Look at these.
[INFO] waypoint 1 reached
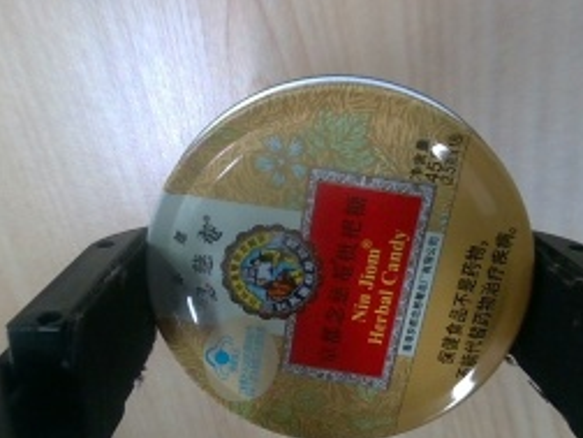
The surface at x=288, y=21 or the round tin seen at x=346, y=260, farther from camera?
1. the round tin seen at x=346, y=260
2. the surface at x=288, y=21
2.
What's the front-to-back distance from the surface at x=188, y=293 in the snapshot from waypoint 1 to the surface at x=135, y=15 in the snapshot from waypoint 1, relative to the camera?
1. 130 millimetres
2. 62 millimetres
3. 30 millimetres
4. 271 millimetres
2.
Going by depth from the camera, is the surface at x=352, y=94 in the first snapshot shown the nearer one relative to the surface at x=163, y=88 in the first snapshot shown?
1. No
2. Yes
2.
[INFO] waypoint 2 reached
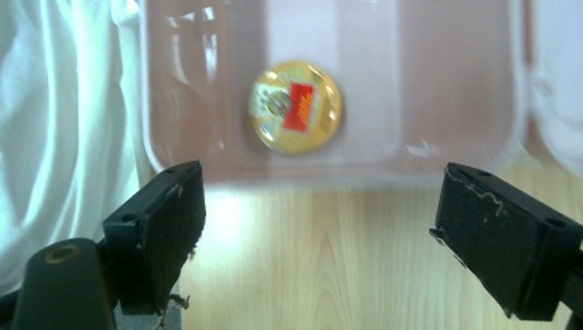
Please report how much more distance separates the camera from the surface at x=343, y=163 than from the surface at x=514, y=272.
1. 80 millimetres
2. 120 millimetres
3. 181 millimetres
3.
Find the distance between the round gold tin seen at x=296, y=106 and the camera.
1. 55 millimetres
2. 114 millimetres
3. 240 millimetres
3.
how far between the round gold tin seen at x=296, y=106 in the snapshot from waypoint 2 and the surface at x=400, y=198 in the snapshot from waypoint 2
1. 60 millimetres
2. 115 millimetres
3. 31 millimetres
2.
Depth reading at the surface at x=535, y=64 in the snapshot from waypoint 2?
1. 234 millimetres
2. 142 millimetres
1.
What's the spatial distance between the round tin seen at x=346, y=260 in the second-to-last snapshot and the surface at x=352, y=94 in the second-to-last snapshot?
27 millimetres
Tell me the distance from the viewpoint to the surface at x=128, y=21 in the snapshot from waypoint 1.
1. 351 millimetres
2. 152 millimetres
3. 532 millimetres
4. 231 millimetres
2.
